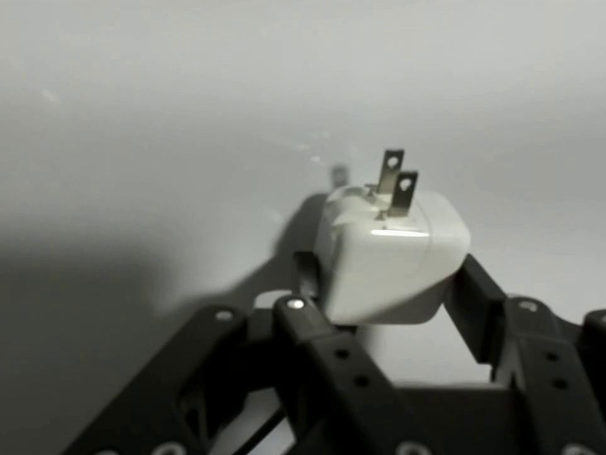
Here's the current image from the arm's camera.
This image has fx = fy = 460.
depth to the white plug at 397,266: 14.1 cm
dist the spot at pixel 336,42 to the spot at pixel 502,315: 9.8 cm
d(the spot at pixel 555,124, the white plug at 397,266): 10.6 cm
sensor-to-spot at pixel 221,166 distance: 15.6 cm
the spot at pixel 273,76 distance from viewpoint: 14.9 cm
the spot at pixel 221,166 → the spot at pixel 273,76 length: 3.4 cm
nearer of the spot at pixel 336,42 and the spot at pixel 502,315: the spot at pixel 502,315
the spot at pixel 574,357 ↔ the spot at pixel 39,395 distance: 17.0 cm
